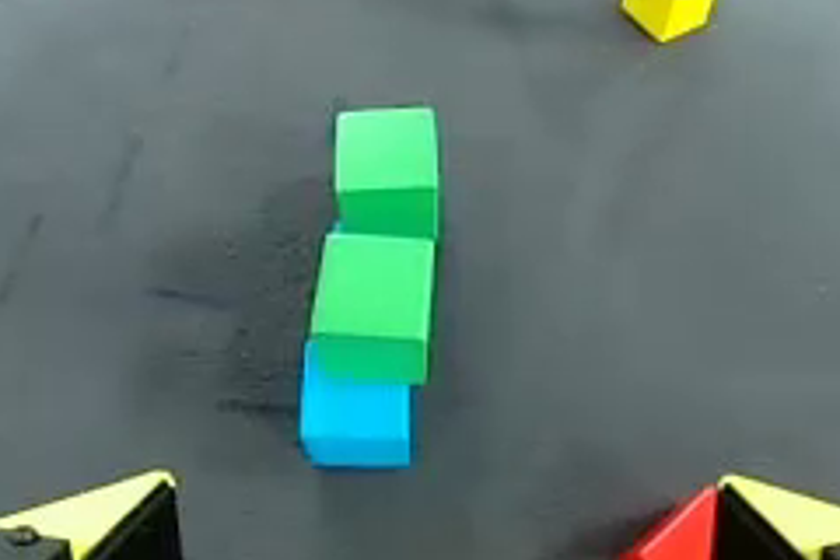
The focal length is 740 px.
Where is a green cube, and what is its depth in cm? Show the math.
Pixel: (376, 281)
Edge pixels: (366, 378), (380, 235)
Apparent size = √((380 - 366)² + (378 - 235)²) = 144 px
Real size ≈ 3.9 cm
Distance from the camera = focal length × real size / apparent size = 740 × 3.9 / 144 = 20.0 cm
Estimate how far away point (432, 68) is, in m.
0.321
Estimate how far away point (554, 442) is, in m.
0.228
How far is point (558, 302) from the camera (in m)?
0.257
